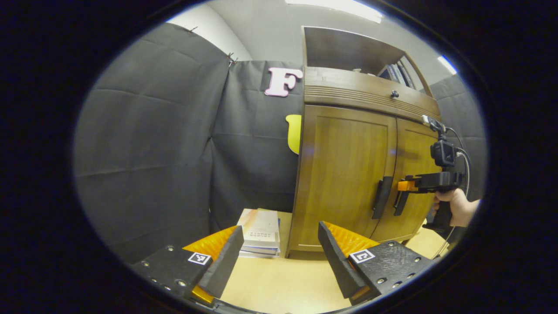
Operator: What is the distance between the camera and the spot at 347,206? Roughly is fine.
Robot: ~0.36 metres.
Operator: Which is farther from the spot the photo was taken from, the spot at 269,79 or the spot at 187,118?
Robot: The spot at 269,79.
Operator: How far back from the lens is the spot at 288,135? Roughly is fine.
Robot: ~0.96 metres.
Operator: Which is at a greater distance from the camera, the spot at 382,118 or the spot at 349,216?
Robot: The spot at 349,216.
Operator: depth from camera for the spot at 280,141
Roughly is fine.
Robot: ~0.96 metres.
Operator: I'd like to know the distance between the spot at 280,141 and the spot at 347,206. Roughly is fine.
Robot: ~0.70 metres.
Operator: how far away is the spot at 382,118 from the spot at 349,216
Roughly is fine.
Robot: ~0.36 metres.
